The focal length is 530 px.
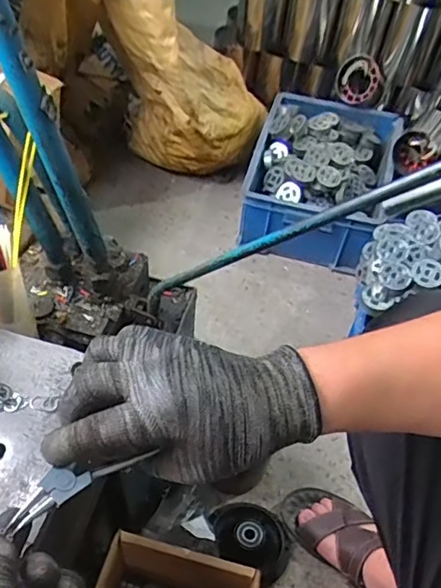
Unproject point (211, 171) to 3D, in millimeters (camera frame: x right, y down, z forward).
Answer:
(-29, -278, 1461)

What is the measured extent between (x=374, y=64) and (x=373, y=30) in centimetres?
21.7

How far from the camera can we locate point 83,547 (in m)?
0.648

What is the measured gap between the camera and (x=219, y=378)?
324 millimetres

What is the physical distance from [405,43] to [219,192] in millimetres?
678

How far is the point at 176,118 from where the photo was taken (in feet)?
4.343

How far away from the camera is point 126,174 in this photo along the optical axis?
1452 mm

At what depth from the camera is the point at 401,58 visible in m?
1.733

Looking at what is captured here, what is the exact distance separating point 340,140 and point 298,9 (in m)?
0.414

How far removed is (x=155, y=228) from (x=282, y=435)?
1.018 m

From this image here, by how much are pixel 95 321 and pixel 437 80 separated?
1605mm

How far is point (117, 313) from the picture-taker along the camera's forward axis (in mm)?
658

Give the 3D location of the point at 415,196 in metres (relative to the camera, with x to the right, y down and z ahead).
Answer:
(0.387, -0.172, 1.174)

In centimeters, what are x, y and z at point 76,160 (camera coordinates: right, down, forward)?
(-34.3, -28.6, 134.4)

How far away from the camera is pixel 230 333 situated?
3.663 ft

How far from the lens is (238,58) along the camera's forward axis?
1657 millimetres

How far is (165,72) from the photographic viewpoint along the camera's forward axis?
1.181m

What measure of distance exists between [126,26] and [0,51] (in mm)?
760
